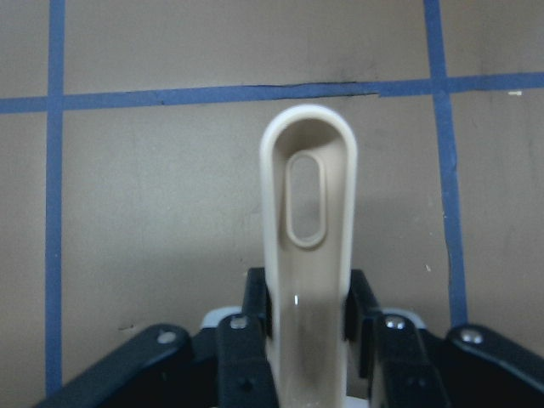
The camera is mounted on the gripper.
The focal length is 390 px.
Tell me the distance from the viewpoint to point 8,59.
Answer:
Approximately 258 mm.
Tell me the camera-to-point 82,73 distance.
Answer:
Approximately 254 mm.
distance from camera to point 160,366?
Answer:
Approximately 95 mm.
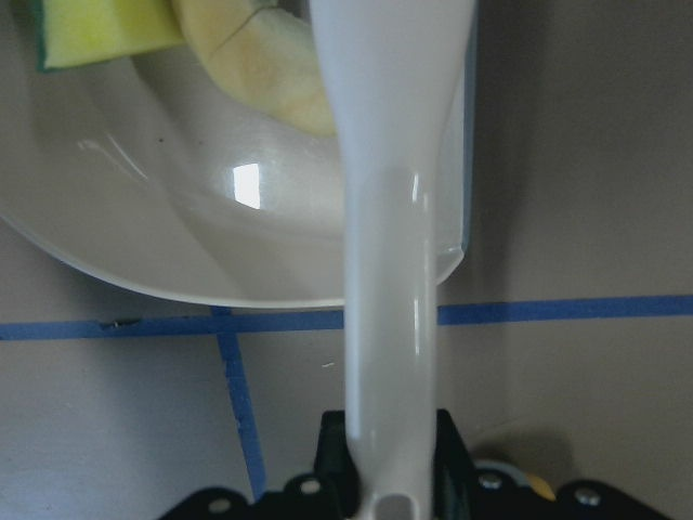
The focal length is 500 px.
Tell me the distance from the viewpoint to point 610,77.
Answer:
Approximately 179 mm.
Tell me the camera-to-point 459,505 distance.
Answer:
Approximately 115 mm.
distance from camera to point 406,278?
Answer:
Approximately 115 mm.
